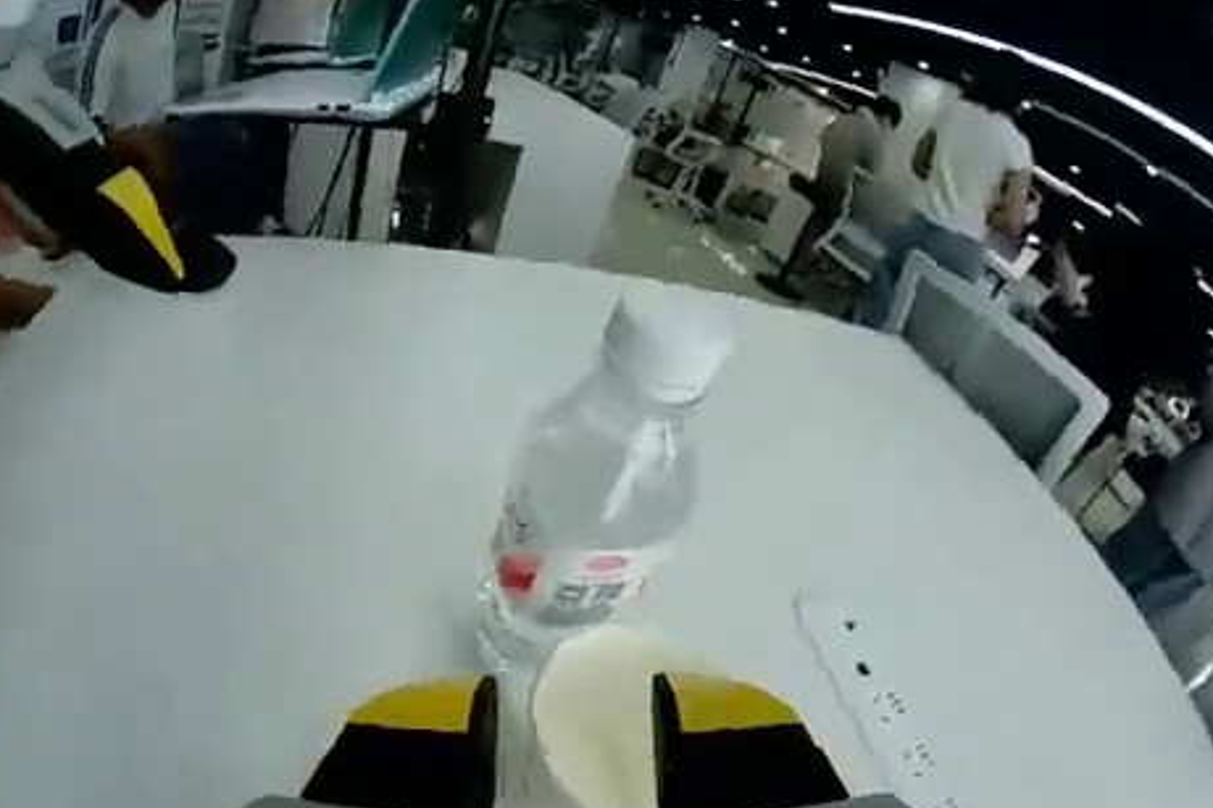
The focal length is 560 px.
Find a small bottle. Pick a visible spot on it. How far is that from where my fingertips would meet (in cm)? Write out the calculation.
Where the fingertips would meet: at (607, 658), depth ≈ 12.8 cm
Small bottle: at (601, 496), depth ≈ 17.5 cm
Forward = object depth - fingertip depth = 17.5 - 12.8 = 4.7 cm
Right of the fingertips ≈ 0.2 cm
Down from the fingertips ≈ -3.5 cm
Distance = √(forward² + right² + down²) = √(4.7² + 0.2² + (-3.5)²) = 5.9 cm
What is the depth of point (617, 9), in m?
4.085
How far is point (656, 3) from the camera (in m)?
4.065
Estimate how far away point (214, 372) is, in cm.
33.7
